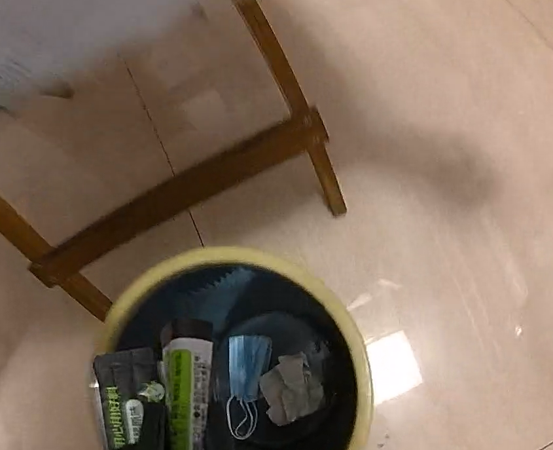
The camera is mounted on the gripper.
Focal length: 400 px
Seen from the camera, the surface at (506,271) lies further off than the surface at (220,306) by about 7.3 centimetres.
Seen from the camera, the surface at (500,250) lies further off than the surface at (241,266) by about 19.3 centimetres.
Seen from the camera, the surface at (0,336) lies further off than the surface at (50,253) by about 16.0 centimetres.
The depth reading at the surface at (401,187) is 57.5 centimetres.
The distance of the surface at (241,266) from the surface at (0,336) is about 60.7 centimetres.
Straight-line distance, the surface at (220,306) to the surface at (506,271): 40.9 centimetres.
